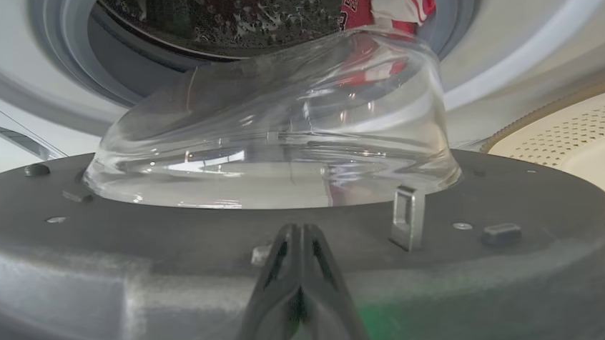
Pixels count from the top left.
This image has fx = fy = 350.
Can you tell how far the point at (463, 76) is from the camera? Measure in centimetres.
38.0
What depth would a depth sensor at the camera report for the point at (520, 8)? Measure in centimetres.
27.8
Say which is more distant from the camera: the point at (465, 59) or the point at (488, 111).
point at (488, 111)
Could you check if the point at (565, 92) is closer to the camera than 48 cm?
yes
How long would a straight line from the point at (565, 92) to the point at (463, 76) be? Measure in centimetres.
10.9
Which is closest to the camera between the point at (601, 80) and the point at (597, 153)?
point at (601, 80)
